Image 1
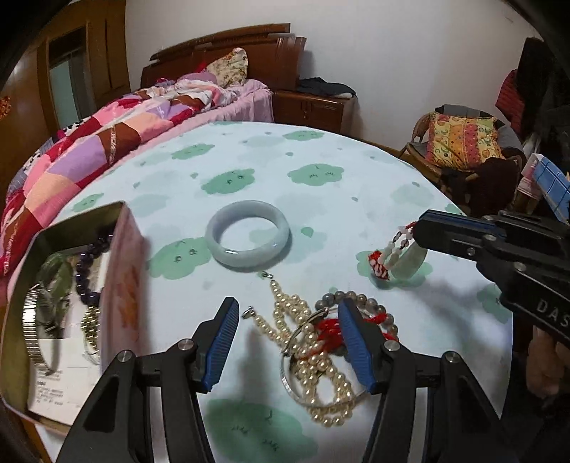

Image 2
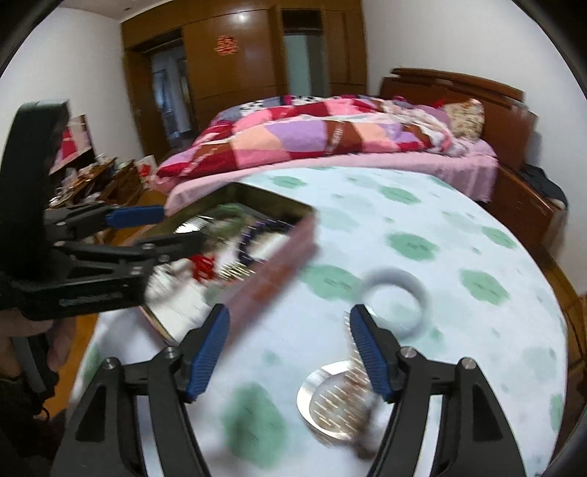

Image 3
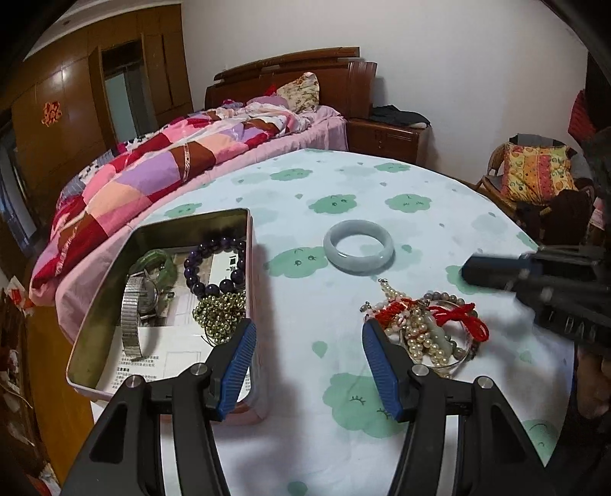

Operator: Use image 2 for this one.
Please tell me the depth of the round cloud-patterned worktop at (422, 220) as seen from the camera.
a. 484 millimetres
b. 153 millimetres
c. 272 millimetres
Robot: c. 272 millimetres
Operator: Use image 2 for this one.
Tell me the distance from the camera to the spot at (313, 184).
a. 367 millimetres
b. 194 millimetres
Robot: a. 367 millimetres
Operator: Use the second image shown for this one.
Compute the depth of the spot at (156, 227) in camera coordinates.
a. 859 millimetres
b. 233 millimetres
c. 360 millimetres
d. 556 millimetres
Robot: b. 233 millimetres
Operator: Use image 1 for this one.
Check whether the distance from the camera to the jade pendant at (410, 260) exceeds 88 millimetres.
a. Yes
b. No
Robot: a. Yes
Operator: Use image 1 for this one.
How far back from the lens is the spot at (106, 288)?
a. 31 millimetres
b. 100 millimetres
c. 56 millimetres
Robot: b. 100 millimetres
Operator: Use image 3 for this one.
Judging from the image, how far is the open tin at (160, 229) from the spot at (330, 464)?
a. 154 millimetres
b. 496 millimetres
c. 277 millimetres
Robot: c. 277 millimetres
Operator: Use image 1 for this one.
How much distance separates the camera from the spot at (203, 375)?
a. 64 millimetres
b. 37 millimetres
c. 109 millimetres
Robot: a. 64 millimetres
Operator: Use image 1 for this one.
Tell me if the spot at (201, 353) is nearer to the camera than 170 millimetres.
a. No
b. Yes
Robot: b. Yes
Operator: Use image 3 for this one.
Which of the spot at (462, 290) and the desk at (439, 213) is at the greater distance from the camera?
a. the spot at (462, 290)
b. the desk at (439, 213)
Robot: b. the desk at (439, 213)
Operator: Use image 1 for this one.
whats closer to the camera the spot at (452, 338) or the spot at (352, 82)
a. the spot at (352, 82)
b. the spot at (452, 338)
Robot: b. the spot at (452, 338)
